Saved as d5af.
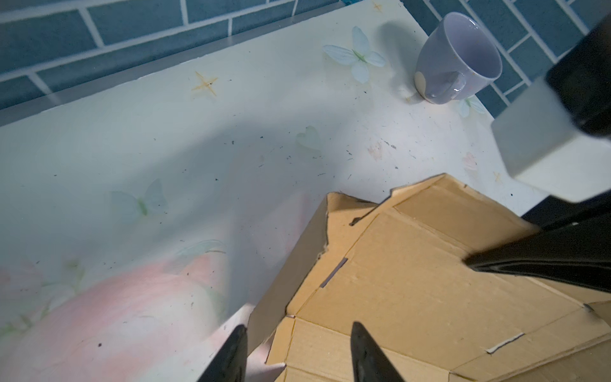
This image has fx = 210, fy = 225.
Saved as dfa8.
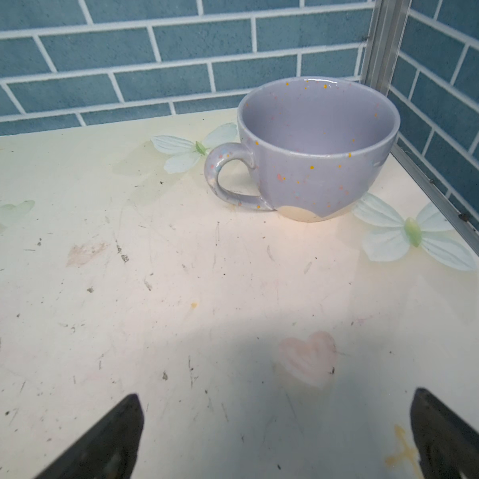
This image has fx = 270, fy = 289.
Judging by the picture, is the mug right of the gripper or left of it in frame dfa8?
right
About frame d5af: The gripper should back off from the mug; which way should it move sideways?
left
